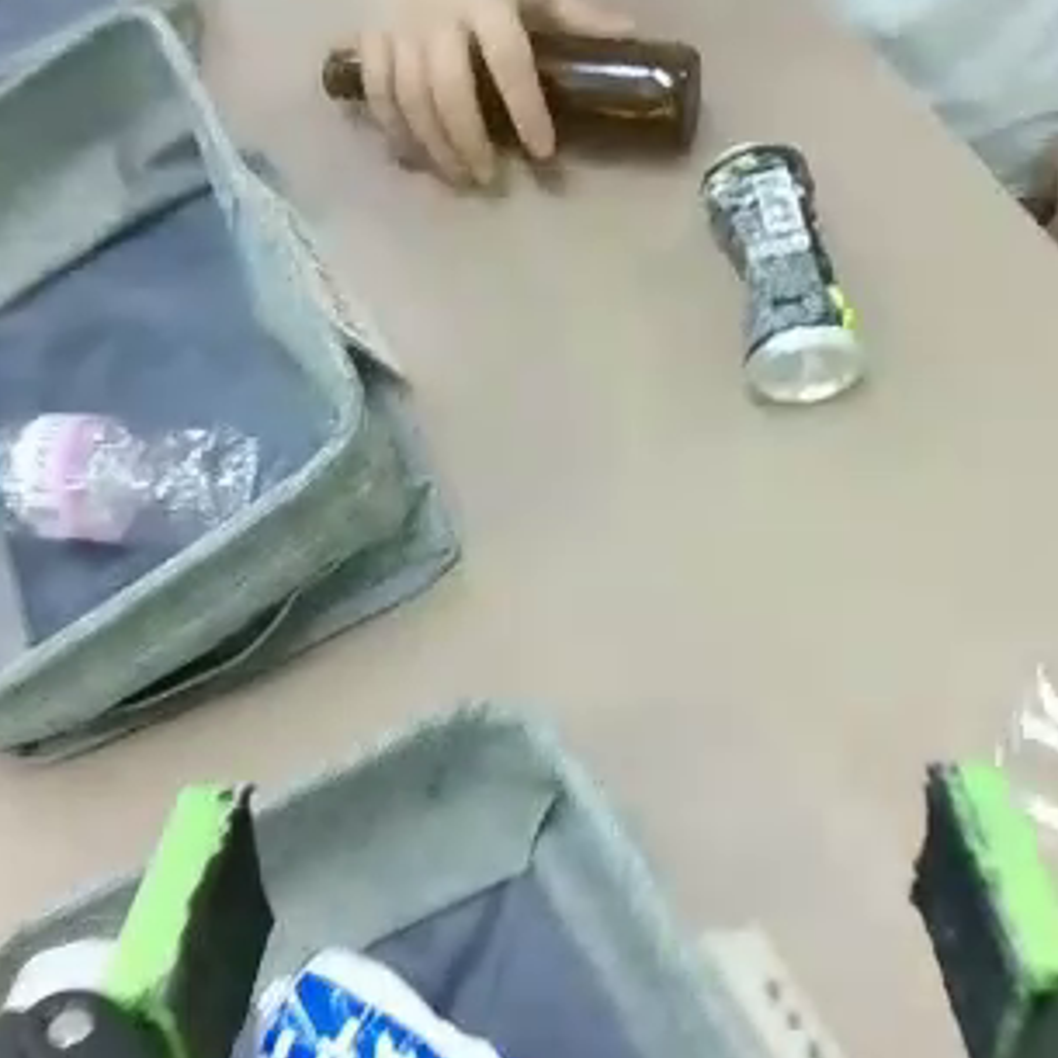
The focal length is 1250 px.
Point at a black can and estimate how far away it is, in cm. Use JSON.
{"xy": [799, 334], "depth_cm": 49.7}
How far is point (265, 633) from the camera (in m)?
0.497
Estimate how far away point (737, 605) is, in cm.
49.4
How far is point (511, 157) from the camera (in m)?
0.627
